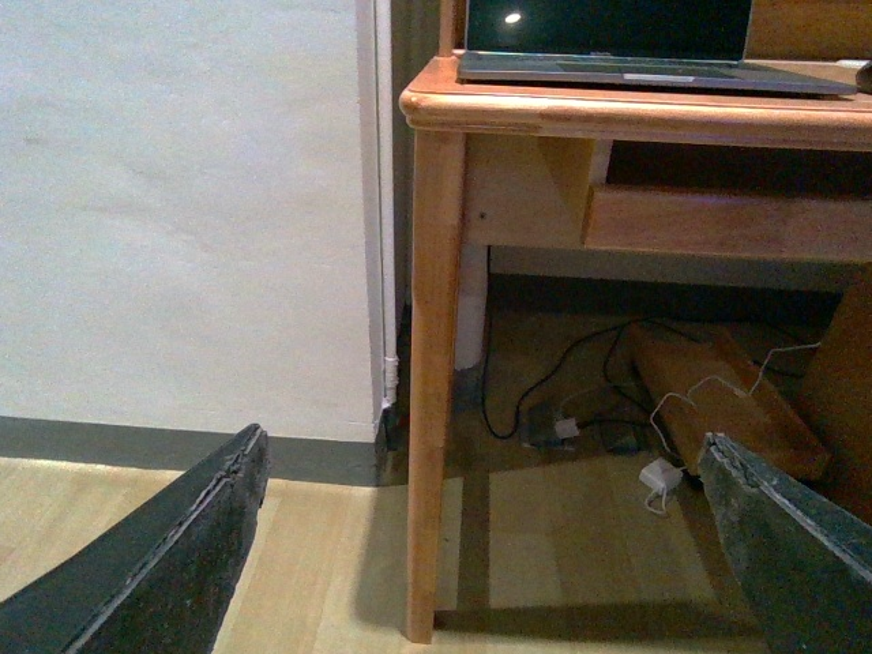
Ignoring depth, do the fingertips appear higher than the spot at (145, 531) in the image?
Yes
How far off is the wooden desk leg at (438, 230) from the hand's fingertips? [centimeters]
About 35.5 cm
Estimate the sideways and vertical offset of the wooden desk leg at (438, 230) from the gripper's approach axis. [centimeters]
Left: 0.6 cm, down: 7.8 cm
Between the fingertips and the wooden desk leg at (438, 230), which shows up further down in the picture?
The fingertips
